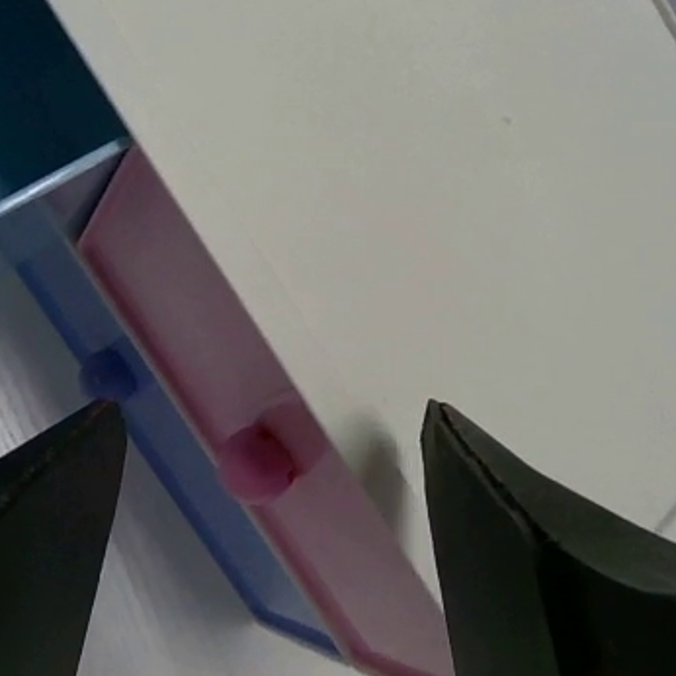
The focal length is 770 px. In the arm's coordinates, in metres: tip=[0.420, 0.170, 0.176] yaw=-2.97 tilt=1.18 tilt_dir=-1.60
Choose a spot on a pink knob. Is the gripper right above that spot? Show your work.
Pink knob: at (256, 469)
Going straight down, the gripper lands at: (271, 421)
Error right in the picture ≈ 0.012 m
Error up in the picture ≈ -0.006 m
Picture right, in the arm's axes = (cos(yaw), sin(yaw)) = (cos(-2.97), sin(-2.97)) = (-0.985, -0.171)
Picture up, in the arm's axes = (-sin(yaw), cos(yaw)) = (0.171, -0.985)
Move = error right × picture right + error up × picture up = 0.012 × (-0.985, -0.171) + (-0.006) × (0.171, -0.985) = (-0.013, 0.004) m
Goal = tip + move = (0.420, 0.170) + (-0.013, 0.004) = (0.407, 0.174) m
Distance to move = √((-0.013)² + 0.004²) = 0.014 m
Lined up (within 0.02 m)? 0.014 < 0.02, so yes
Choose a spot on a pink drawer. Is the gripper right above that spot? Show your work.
Pink drawer: at (188, 323)
Going straight down, the gripper lands at: (271, 421)
Error right in the picture ≈ -0.006 m
Error up in the picture ≈ 0.027 m
Picture right, in the arm's axes = (cos(yaw), sin(yaw)) = (cos(-2.97), sin(-2.97)) = (-0.985, -0.171)
Picture up, in the arm's axes = (-sin(yaw), cos(yaw)) = (0.171, -0.985)
Move = error right × picture right + error up × picture up = -0.006 × (-0.985, -0.171) + 0.027 × (0.171, -0.985) = (0.011, -0.026) m
Goal = tip + move = (0.420, 0.170) + (0.011, -0.026) = (0.431, 0.144) m
Distance to move = √(0.011² + (-0.026)²) = 0.028 m
Lined up (within 0.02 m)? 0.028 ≥ 0.02, so no
